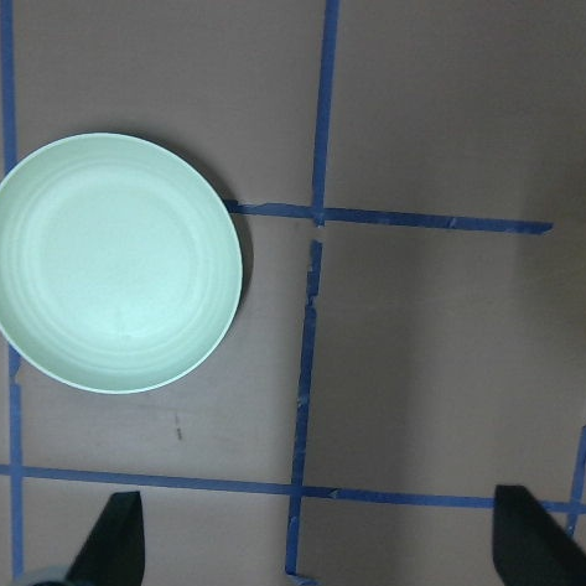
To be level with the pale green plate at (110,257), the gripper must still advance 30.7 cm.
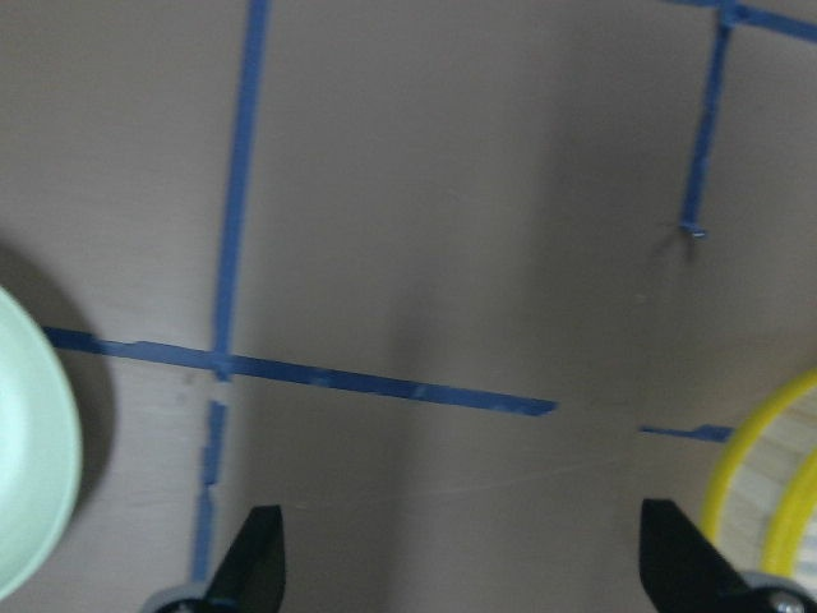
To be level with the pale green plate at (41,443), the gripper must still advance 13.3 cm.
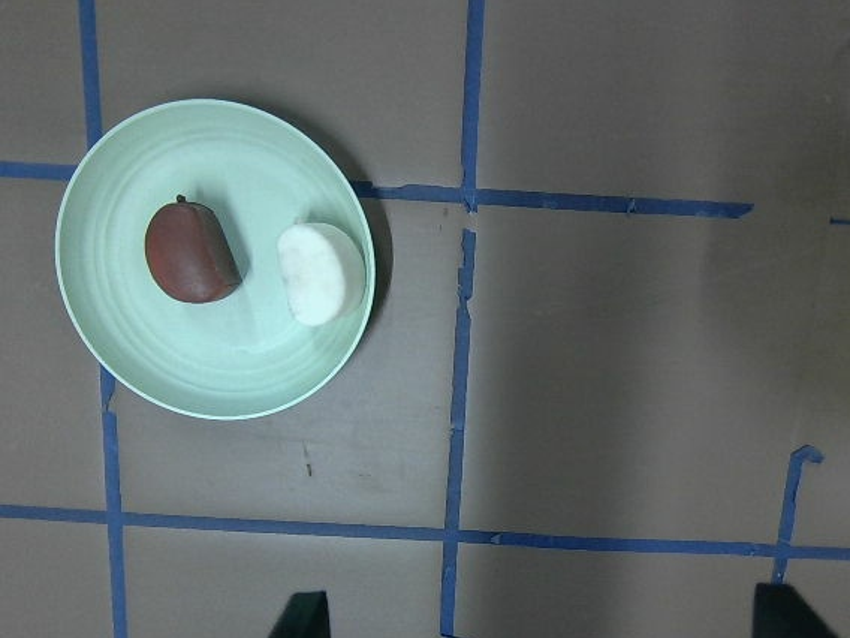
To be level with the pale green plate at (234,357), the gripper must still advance 31.3 cm.
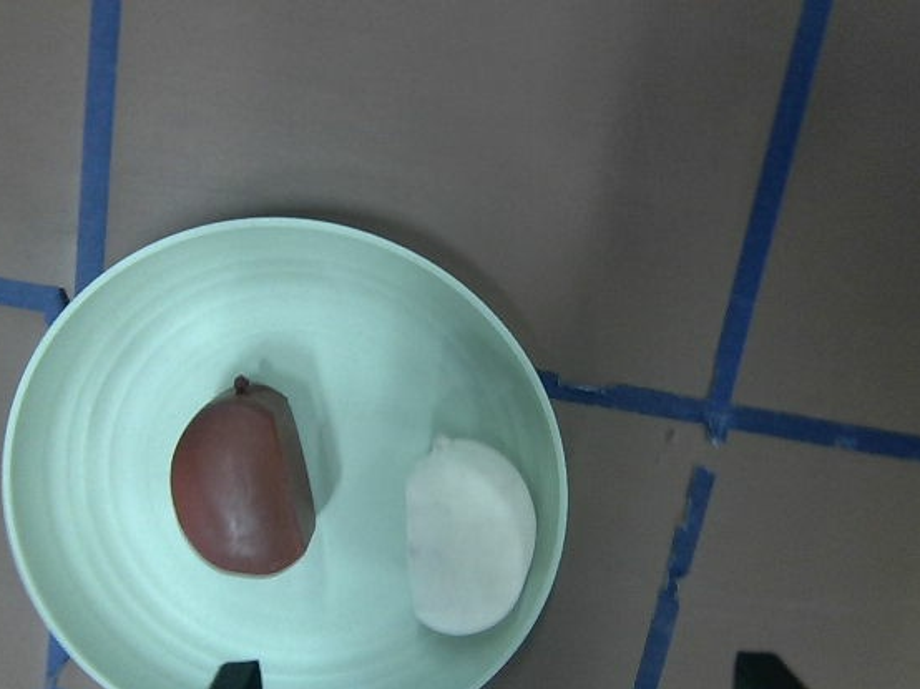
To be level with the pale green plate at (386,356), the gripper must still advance 13.1 cm.
